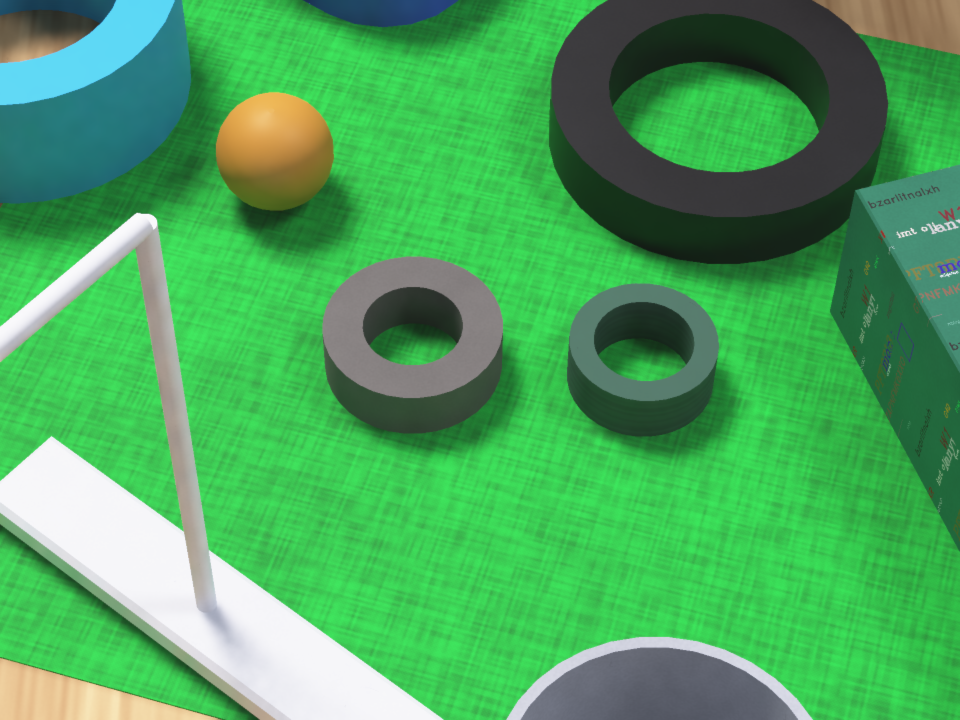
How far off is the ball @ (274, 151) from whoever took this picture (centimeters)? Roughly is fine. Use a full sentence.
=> From the viewpoint of this photo, the ball @ (274, 151) is 75 cm away.
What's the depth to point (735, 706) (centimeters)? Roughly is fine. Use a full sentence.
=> As far as I can tell, point (735, 706) is 57 cm from the camera.
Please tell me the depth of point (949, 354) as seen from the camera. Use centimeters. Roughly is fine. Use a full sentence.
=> Relative to the camera, point (949, 354) sits at a depth of 66 cm.
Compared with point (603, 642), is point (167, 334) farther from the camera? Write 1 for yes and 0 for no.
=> 0
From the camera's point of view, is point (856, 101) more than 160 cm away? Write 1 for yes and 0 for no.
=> 0
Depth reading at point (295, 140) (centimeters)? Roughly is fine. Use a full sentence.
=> The estimated depth of point (295, 140) from the camera is 75 cm.
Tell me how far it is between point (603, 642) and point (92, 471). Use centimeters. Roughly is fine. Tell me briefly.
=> Straight-line distance, point (603, 642) to point (92, 471): 16 cm.
